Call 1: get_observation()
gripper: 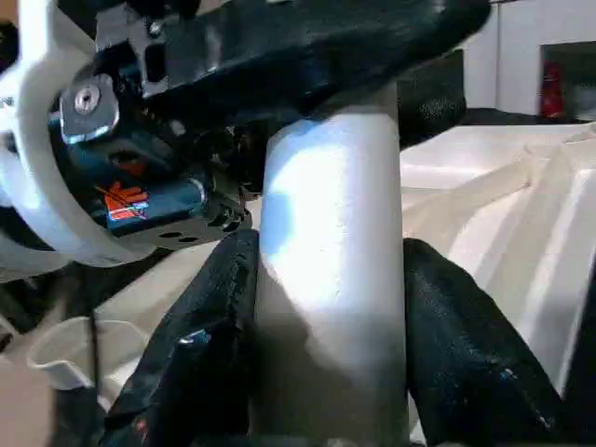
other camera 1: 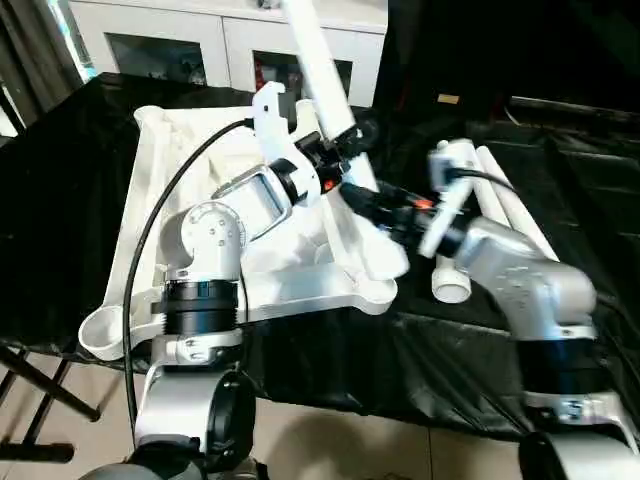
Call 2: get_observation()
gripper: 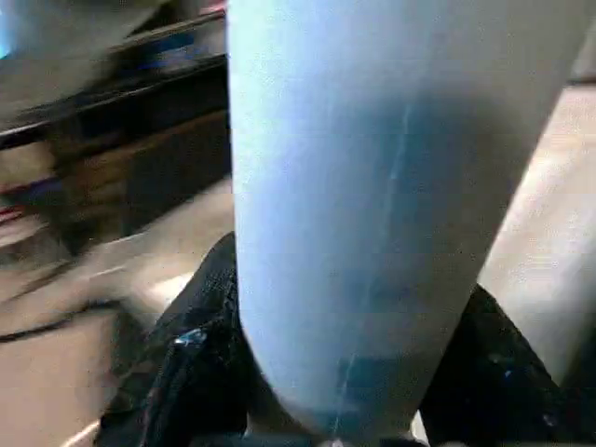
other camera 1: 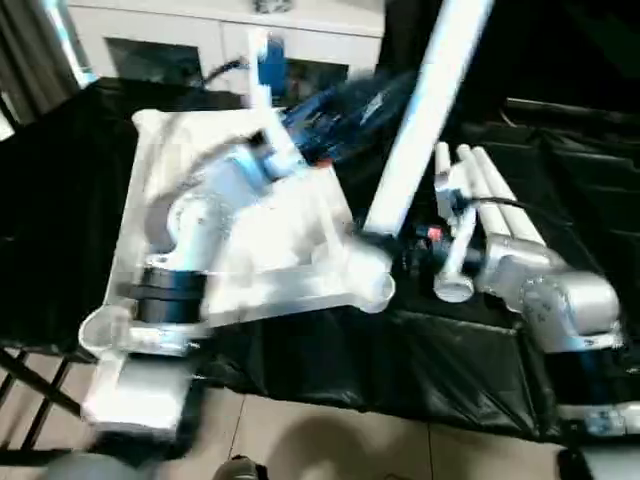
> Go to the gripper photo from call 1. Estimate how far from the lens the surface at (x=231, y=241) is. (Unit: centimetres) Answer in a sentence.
Its depth is about 9.9 cm.
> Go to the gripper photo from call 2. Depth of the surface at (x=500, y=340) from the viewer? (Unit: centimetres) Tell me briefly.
Depth: 6.5 cm.
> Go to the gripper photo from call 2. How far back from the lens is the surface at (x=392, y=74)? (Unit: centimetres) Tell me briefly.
3.9 cm, roughly.
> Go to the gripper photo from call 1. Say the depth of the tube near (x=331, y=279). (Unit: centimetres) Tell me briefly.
Maybe 8.9 cm.
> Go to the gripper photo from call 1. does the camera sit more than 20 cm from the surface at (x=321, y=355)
No
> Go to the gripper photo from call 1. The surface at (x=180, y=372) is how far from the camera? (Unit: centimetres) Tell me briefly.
About 6.4 cm from the camera.
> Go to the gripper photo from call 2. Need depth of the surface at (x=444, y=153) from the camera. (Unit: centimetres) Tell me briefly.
Around 4.4 cm.
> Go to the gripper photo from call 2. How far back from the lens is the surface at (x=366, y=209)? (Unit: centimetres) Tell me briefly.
Looks like 4.8 cm.
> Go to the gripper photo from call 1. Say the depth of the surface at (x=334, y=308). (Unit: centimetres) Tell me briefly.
Roughly 8.7 cm from the viewpoint.
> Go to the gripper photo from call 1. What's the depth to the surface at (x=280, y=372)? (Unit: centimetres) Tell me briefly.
Roughly 8.7 cm from the viewpoint.
